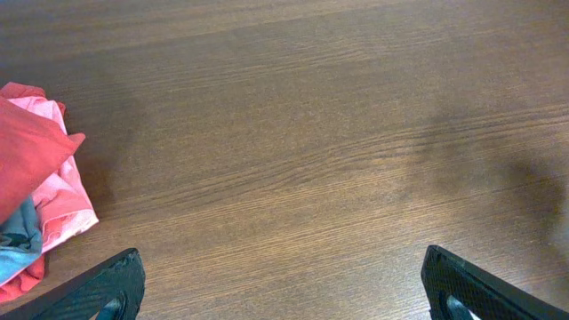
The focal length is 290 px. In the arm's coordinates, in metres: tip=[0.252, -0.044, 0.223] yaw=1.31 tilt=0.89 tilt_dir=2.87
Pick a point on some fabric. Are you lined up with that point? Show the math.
Fabric: pixel (20, 235)
Where the gripper would land if it went straight down: (281, 284)
Offset right in the image ≈ -0.239 m
Offset up in the image ≈ 0.038 m
Image right, in the arm's axes = (cos(yaw), sin(yaw)) = (cos(1.31), sin(1.31)) = (0.258, 0.966)
Image up, in the arm's axes = (-sin(yaw), cos(yaw)) = (-0.966, 0.258)
Move = offset right · image right + offset up · image up = -0.239 · (0.258, 0.966) + 0.038 · (-0.966, 0.258) = (-0.098, -0.221) m
Target = tip + move = (0.252, -0.044) + (-0.098, -0.221) = (0.154, -0.265) m
Distance to move = √((-0.098)² + (-0.221)²) = 0.242 m
Lined up (within 0.02 m)? 0.242 ≥ 0.02, so no
